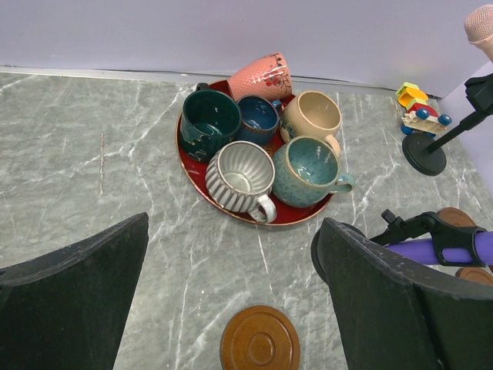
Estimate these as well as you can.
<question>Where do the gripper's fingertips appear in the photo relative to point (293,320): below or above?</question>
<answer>The gripper's fingertips appear above point (293,320) in the photo.</answer>
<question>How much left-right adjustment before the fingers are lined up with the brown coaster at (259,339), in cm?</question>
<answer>Best guess: 2.4 centimeters to the right.</answer>
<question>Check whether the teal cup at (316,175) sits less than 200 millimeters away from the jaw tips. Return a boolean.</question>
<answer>false</answer>
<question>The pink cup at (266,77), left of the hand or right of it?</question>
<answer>Should be right.</answer>
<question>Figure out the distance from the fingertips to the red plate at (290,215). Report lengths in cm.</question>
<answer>I'd put it at 35.4 centimeters.</answer>
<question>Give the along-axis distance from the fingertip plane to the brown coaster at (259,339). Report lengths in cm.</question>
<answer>Estimated 1.7 centimeters.</answer>
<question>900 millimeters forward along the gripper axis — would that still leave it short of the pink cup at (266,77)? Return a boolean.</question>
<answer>false</answer>
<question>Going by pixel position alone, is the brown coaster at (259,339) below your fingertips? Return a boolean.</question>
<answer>True.</answer>
